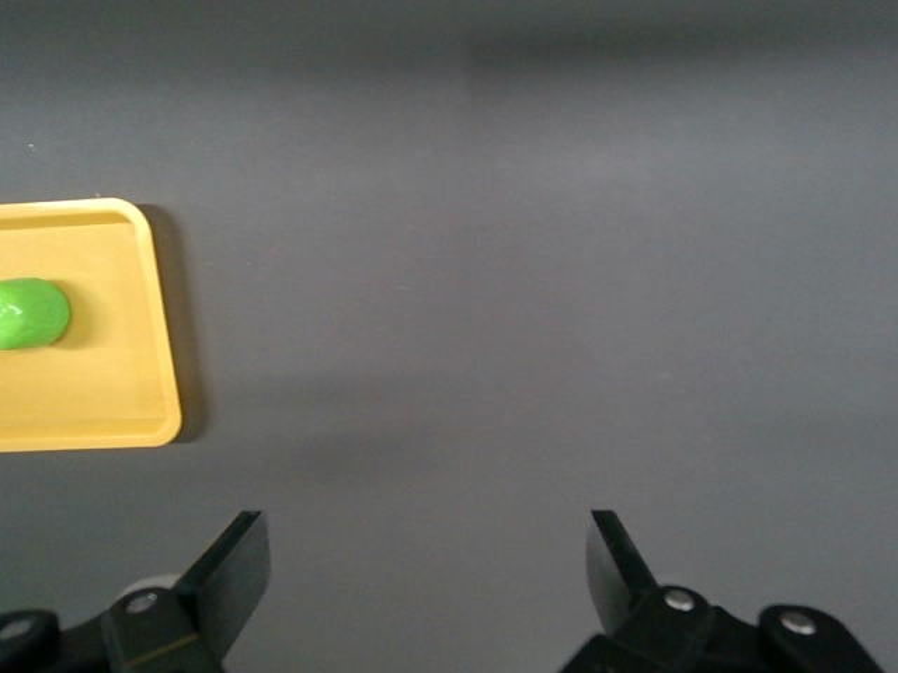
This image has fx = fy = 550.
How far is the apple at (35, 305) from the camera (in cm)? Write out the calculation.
Real size: about 7.2 cm
Edge pixels: (35, 278), (35, 347)
Apparent size = 347 - 278 = 69 px
Depth = focal length * real size / apparent size = 550 * 7.2 / 69 = 57.4 cm
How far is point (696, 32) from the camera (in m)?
0.517
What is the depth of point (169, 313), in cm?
58.7
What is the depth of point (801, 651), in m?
0.089
